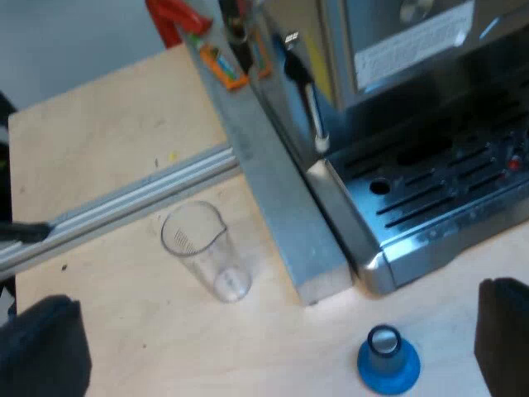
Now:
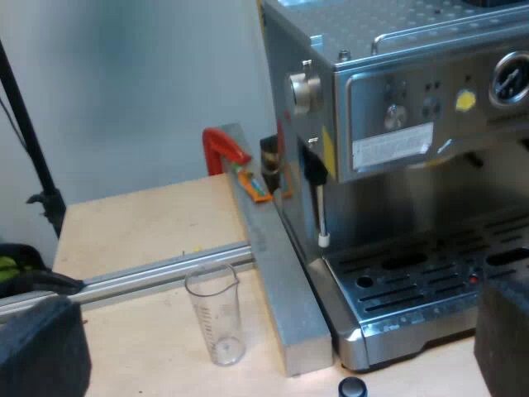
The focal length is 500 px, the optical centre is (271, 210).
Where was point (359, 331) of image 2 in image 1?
[381, 255]
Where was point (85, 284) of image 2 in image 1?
[53, 226]
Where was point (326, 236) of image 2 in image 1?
[325, 138]
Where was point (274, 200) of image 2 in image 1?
[251, 82]
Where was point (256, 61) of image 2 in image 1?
out of view
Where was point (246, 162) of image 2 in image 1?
[207, 29]
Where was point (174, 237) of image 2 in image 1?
[142, 143]
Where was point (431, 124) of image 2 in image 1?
[470, 2]
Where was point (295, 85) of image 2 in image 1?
out of view
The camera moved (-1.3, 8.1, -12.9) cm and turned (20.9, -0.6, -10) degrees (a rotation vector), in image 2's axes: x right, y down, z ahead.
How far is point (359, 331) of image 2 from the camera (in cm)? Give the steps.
In image 1: (381, 255)
Lens distortion: small
Corrected for the turn = (381, 255) rotated by (-20.9, 0.6, 10) degrees = (372, 476)
Shift in y = 476 - 331 = 145 px
Pixels from centre = 476 - 210 = 266 px
Depth = (focal length * move down - pixels from centre * move ahead) / shift = (500 * 8.1 - 266 * (-12.9)) / 145 = (4050 - (-3431.4)) / 145 = 7481.4 / 145 = 51.6 cm
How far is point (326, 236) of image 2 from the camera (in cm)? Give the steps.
In image 1: (325, 138)
Lens distortion: small
Corrected for the turn = (325, 138) rotated by (-20.9, 0.6, 10) degrees = (327, 333)
Shift in y = 333 - 236 = 97 px
Pixels from centre = 333 - 210 = 123 px
Depth = (focal length * move down - pixels from centre * move ahead) / shift = (500 * 8.1 - 123 * (-12.9)) / 97 = (4050 - (-1586.7)) / 97 = 5636.7 / 97 = 58.1 cm
